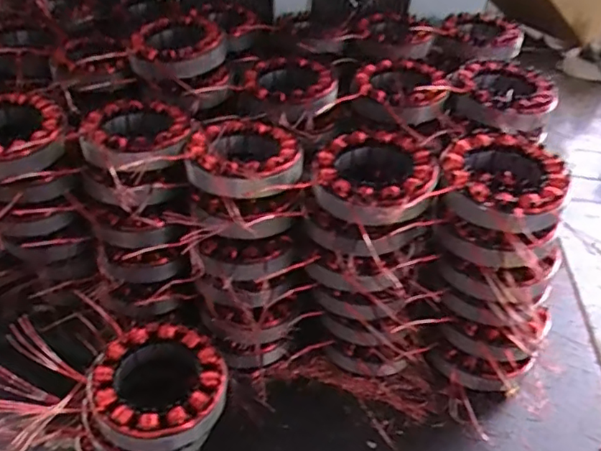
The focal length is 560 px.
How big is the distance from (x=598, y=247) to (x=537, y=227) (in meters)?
0.300

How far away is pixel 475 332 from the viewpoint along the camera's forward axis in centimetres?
45.3

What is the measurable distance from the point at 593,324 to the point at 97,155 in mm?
470

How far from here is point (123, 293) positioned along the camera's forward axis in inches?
18.47

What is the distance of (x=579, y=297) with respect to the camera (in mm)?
571

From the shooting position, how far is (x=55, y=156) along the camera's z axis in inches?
17.11

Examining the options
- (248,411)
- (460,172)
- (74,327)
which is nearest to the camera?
(460,172)

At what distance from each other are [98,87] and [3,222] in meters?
0.156

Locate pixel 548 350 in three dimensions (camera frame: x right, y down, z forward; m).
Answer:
(0.224, 0.113, 0.520)

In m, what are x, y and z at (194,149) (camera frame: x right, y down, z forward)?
(-0.077, -0.056, 0.407)

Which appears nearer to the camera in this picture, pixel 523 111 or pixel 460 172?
pixel 460 172

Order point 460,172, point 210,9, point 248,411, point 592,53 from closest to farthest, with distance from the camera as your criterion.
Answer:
point 460,172
point 248,411
point 210,9
point 592,53

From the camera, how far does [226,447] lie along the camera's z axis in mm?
425

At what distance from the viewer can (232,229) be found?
0.397 metres

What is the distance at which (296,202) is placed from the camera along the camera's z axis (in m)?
0.430

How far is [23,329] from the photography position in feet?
1.117

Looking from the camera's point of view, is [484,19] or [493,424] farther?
[484,19]

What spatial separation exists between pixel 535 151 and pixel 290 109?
0.637ft

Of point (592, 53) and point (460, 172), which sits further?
point (592, 53)

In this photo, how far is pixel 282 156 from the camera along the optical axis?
0.406m

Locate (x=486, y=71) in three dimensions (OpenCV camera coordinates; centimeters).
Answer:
(17.2, -14.3, 52.9)

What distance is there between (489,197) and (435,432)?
0.197 m

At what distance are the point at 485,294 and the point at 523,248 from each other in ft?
0.179
